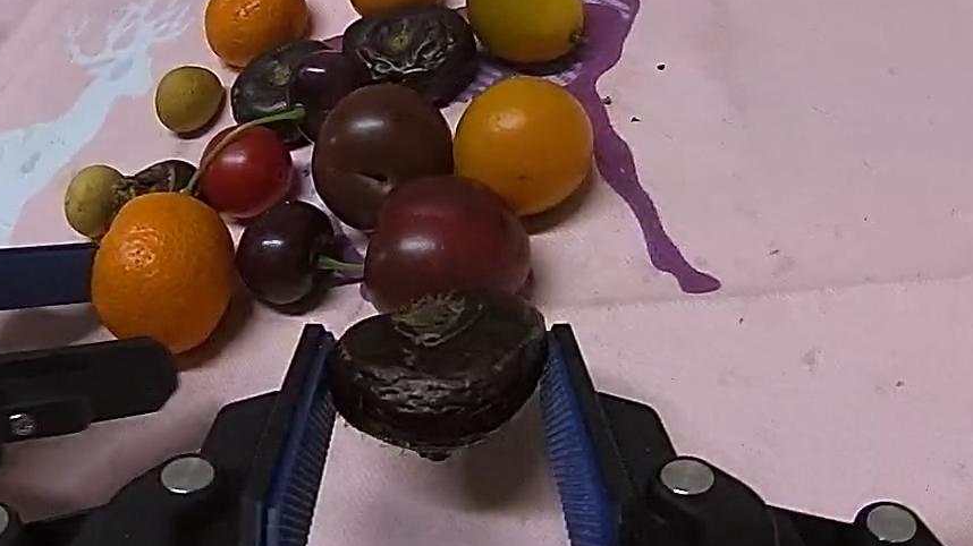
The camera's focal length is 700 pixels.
Measured along its longest side, the dark brown wrinkled fruit at pixel (432, 376) is about 1.4 inches.
